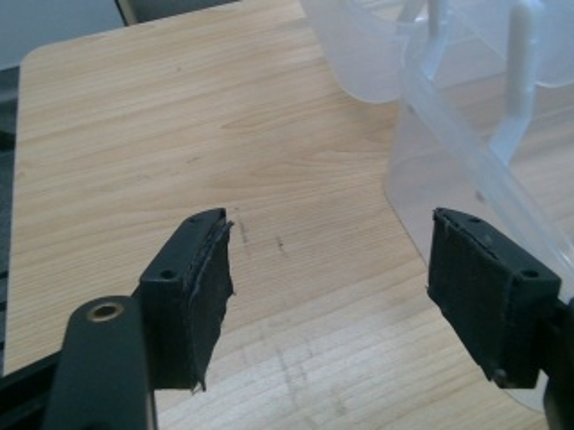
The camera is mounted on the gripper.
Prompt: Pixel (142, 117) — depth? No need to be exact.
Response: I'd estimate 0.32m.

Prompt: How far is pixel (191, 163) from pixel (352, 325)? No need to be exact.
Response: Looks like 0.17m.

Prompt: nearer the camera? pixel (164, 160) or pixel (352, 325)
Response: It looks like pixel (352, 325) is nearer.

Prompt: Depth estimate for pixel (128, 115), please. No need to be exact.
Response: Roughly 0.33m.

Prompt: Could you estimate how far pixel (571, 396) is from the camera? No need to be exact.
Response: 0.06m, roughly.

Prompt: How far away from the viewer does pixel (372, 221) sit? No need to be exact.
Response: Close to 0.26m.

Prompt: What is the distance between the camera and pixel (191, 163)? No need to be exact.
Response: Maybe 0.29m.

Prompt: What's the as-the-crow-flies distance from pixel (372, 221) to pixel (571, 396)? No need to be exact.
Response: Just about 0.20m.

